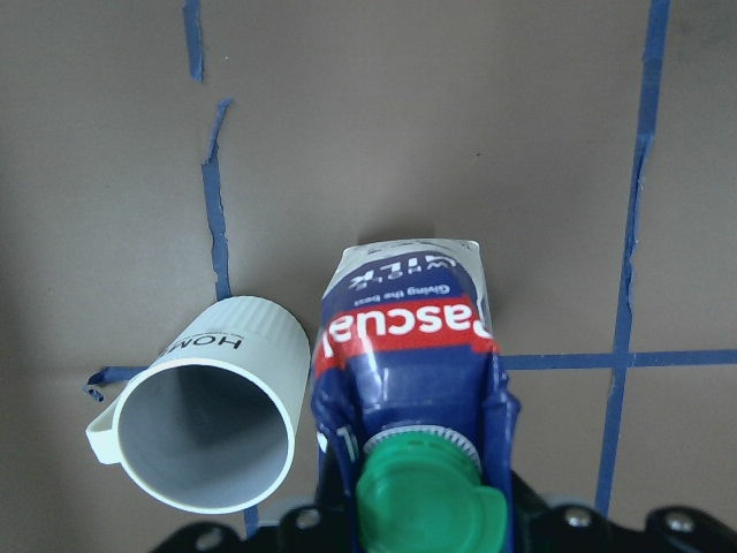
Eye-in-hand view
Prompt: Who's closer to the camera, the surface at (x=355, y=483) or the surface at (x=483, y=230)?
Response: surface at (x=355, y=483)

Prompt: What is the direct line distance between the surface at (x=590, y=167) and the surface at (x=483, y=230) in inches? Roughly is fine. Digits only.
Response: 3

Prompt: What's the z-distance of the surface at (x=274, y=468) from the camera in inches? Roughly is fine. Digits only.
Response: 10

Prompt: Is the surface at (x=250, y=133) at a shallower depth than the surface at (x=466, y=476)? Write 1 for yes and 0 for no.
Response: 0

